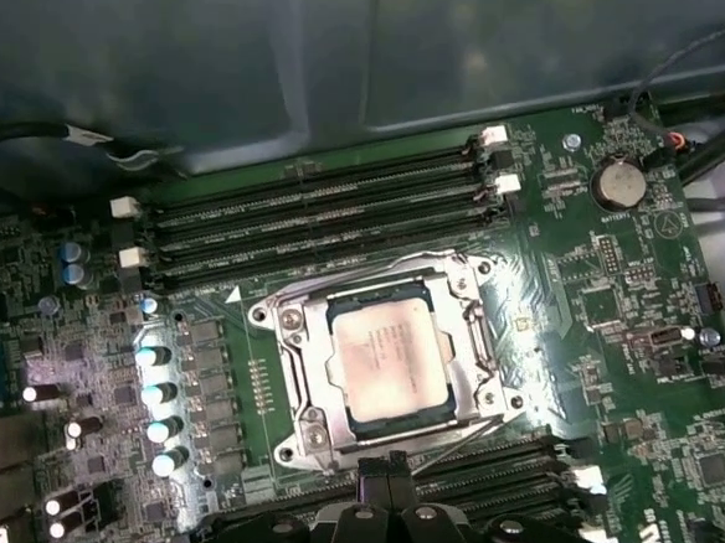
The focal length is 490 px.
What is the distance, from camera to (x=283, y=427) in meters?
0.191

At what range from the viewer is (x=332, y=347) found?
191mm

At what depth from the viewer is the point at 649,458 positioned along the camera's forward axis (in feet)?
0.649

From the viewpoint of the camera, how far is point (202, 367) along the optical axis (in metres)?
0.187

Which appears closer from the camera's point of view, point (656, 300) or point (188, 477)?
point (188, 477)

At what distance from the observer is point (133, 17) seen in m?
0.120

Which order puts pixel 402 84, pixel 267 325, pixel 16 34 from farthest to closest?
pixel 267 325, pixel 402 84, pixel 16 34

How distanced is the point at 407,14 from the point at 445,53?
2.8cm

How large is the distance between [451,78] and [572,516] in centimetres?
16.8

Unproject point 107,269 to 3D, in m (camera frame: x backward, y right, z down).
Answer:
(-0.198, -0.104, -0.001)

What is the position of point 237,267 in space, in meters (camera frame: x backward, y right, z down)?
(-0.198, -0.050, -0.002)

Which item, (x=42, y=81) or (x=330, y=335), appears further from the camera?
(x=330, y=335)

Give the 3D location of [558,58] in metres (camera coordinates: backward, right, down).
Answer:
(-0.182, 0.071, -0.078)

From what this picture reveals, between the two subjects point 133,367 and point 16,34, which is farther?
point 133,367

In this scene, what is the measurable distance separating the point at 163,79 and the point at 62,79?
0.027 m

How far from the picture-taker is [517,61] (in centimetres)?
17.7

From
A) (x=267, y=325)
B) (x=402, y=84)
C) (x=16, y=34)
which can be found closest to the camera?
(x=16, y=34)

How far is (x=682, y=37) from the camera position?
0.613 ft

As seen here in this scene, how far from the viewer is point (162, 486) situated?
7.30 inches

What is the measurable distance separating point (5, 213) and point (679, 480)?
0.295 metres

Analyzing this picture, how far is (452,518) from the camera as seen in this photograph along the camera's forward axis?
0.108 m

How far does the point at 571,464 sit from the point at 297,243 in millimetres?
137

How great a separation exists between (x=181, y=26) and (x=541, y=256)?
0.158m
